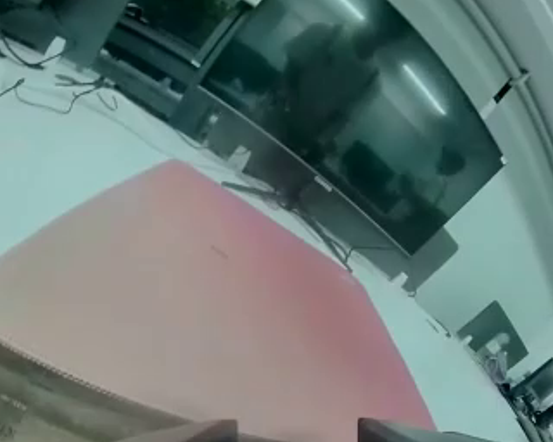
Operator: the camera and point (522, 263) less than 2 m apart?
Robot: yep
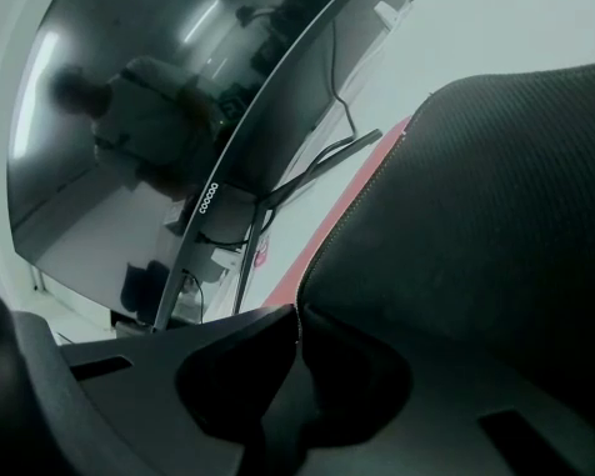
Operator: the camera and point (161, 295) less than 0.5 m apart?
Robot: yep
